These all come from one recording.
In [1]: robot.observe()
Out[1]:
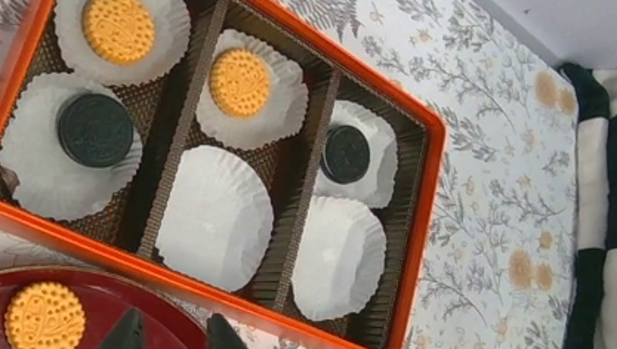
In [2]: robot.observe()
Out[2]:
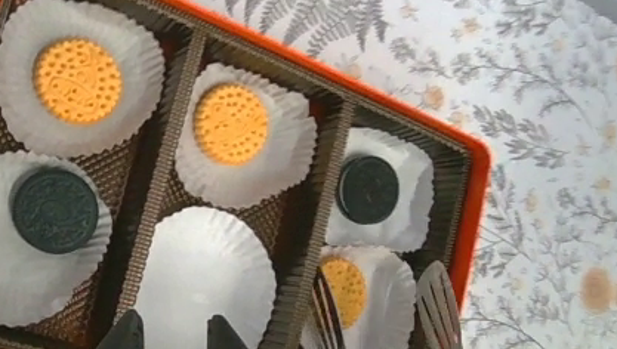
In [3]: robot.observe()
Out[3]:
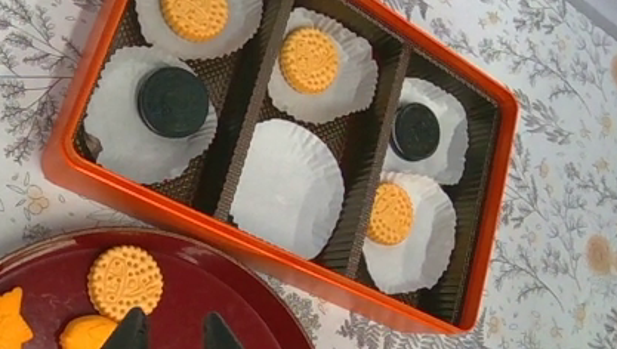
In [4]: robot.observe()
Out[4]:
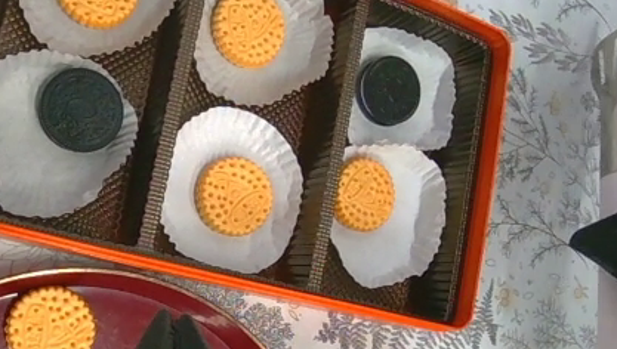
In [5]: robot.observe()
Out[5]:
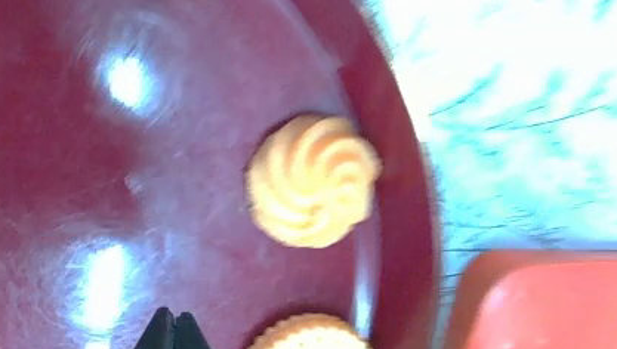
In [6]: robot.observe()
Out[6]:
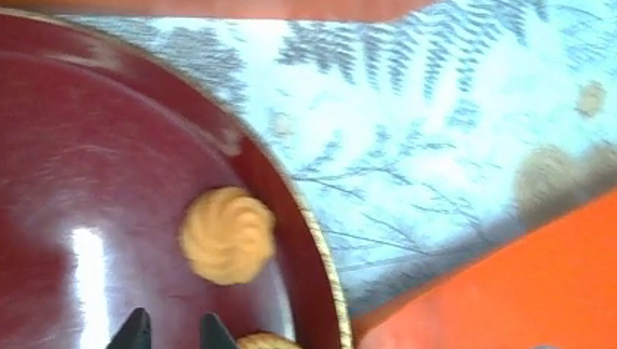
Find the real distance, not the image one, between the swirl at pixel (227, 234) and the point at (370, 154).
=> Around 8.8 cm.
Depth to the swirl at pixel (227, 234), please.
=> Around 26.5 cm.
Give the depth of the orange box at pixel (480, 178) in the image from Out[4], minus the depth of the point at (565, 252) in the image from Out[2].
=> -13.5 cm.
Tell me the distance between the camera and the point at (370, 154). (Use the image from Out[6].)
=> Around 31.7 cm.
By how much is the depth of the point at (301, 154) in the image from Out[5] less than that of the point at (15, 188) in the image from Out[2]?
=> 11.8 cm.
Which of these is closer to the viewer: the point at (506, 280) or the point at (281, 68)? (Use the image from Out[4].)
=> The point at (281, 68).
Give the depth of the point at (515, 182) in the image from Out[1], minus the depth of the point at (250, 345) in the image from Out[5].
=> 48.3 cm.
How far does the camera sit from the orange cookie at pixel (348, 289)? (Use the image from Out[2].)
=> Around 43.0 cm.
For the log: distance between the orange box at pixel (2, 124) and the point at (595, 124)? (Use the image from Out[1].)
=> Around 65.9 cm.
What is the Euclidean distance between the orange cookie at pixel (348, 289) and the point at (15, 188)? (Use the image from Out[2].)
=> Around 22.5 cm.
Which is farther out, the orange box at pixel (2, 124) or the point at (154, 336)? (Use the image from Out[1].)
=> The point at (154, 336).
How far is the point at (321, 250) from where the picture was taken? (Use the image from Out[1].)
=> Around 50.0 cm.
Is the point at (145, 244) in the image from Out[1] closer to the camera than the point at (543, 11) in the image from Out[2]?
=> Yes.
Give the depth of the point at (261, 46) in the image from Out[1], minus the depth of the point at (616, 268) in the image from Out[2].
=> -13.2 cm.
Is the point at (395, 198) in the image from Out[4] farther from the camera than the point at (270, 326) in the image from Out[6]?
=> Yes.
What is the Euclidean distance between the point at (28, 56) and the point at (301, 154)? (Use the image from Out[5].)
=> Around 8.2 cm.
